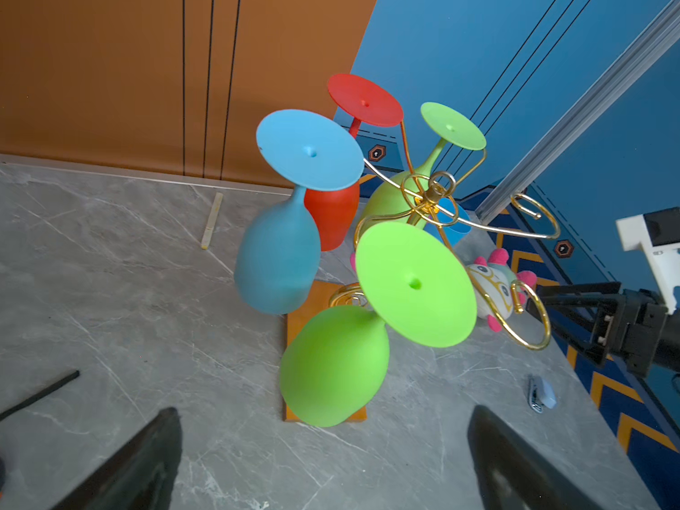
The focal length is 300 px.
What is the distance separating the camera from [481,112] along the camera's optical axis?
0.701 m

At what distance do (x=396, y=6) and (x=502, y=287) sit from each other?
0.532 metres

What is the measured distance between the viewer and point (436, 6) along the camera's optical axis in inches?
20.09

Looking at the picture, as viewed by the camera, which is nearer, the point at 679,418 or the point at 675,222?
the point at 675,222

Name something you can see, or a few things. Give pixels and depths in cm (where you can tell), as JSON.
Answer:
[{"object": "hanging blue glass", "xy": [277, 261]}, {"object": "red glass", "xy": [366, 100]}, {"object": "pale stick", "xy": [211, 220], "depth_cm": 55.4}]

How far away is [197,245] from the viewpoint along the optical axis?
0.520 metres

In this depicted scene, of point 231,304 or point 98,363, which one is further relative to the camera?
point 231,304

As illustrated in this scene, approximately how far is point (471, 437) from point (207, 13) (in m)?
0.558

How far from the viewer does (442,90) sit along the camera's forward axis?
0.636 m

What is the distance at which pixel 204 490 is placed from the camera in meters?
0.348

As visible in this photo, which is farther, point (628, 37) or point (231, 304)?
point (628, 37)

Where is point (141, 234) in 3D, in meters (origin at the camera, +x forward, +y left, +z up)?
(0.492, 0.333, 0.032)

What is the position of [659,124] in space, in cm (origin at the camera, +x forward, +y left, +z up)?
(64.7, -65.1, 24.9)

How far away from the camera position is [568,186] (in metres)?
0.793

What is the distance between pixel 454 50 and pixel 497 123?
9.35 inches

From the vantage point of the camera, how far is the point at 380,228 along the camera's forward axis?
0.184 meters

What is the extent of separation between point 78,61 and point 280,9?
0.309 meters

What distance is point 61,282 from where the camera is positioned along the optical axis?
40.6cm
